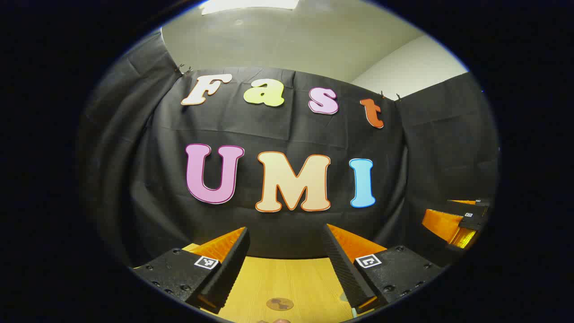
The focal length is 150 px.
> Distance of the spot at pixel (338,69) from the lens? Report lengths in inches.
I'd say 72.3 in.
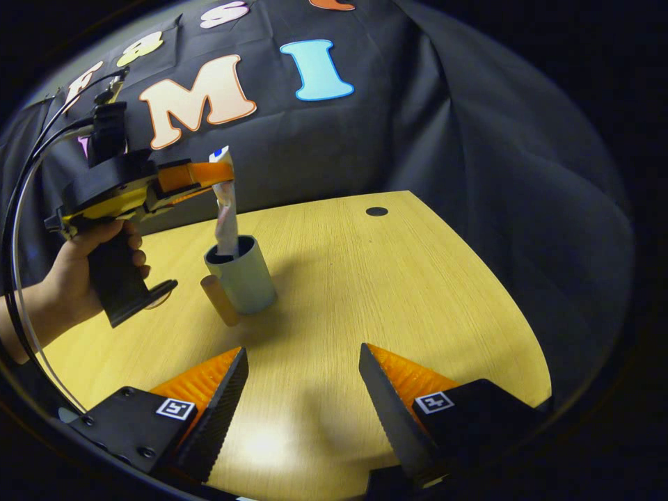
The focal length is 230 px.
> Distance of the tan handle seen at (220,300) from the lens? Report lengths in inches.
I'd say 9.1 in.
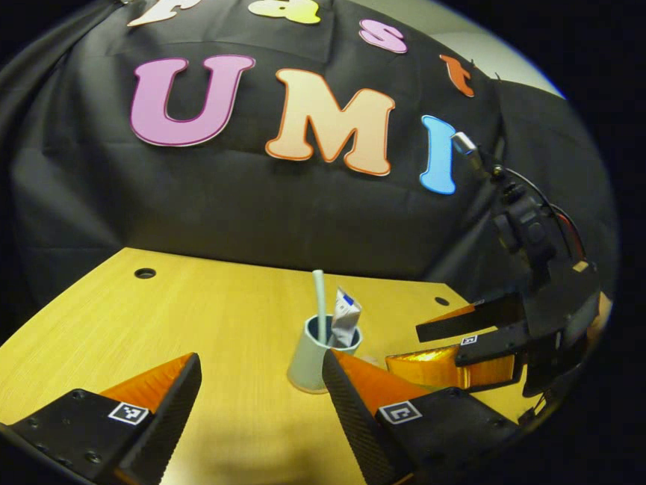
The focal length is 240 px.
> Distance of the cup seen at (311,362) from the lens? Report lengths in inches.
I'd say 9.7 in.
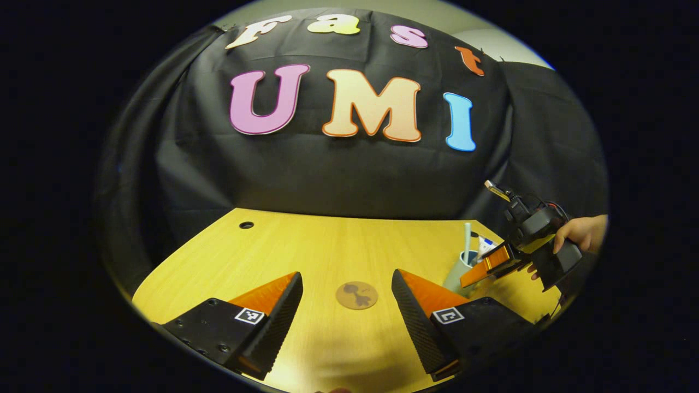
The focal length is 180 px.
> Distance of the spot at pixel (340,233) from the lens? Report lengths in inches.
I'd say 20.7 in.
